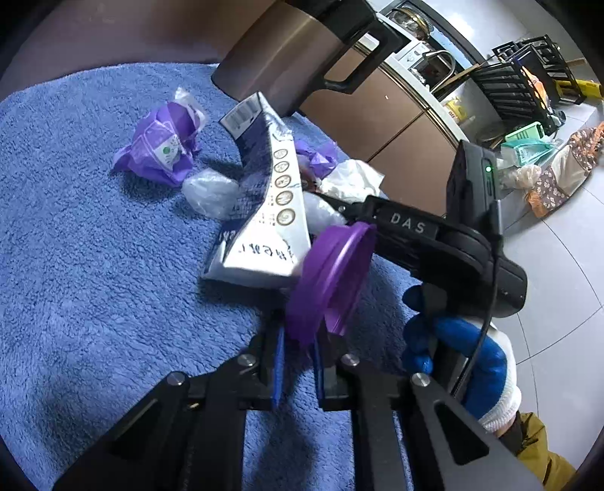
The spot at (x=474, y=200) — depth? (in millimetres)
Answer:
around 116 millimetres
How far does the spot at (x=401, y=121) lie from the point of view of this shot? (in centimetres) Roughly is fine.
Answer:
around 80 centimetres
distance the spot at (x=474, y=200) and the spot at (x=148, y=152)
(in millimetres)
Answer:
around 196 millimetres
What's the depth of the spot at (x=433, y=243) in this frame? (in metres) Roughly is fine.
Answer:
around 0.10 metres
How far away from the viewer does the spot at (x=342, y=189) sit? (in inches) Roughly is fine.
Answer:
around 8 inches
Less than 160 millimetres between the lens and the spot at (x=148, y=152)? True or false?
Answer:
true
